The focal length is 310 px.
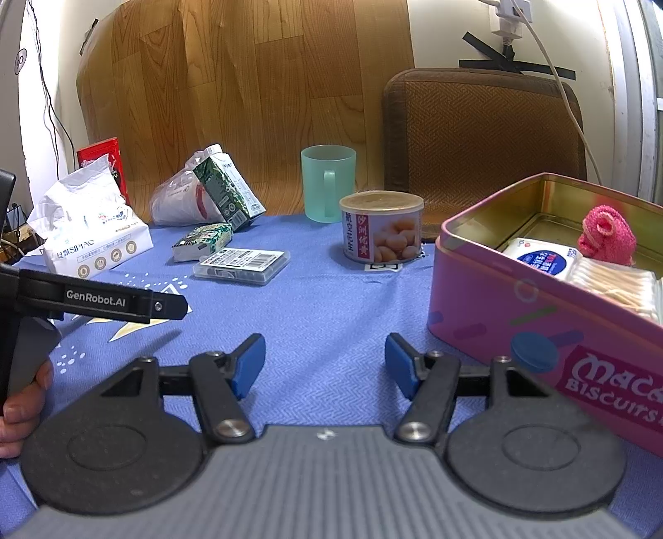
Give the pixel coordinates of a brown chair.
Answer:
(485, 137)

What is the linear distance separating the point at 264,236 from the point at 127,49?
563mm

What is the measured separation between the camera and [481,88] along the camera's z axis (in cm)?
37.0

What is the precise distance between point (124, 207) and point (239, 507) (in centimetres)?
44.8

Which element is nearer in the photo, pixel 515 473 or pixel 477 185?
pixel 515 473

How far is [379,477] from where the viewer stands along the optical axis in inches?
1.74

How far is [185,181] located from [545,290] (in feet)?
1.734

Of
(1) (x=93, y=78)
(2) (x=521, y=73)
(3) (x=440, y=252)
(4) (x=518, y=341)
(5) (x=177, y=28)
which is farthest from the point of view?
(1) (x=93, y=78)

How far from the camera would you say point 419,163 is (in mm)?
439

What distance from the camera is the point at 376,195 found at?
1.060 feet

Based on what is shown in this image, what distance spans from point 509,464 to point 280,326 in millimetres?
183

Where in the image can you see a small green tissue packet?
(203, 241)

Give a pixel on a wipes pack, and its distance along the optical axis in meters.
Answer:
(543, 257), 0.207 meters

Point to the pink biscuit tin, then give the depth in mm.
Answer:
(539, 324), 119 mm

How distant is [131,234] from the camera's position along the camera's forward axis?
0.361 metres

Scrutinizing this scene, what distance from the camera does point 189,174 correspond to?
498 mm

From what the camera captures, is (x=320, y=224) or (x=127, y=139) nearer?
(x=320, y=224)

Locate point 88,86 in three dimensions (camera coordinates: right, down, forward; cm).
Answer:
(-57.1, -44.0, 49.2)

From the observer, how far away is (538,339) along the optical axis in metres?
0.121

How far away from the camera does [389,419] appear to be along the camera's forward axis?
0.133m

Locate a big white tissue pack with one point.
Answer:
[93, 232]

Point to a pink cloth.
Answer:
[607,234]

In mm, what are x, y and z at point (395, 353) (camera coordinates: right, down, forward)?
(29, 34, 118)
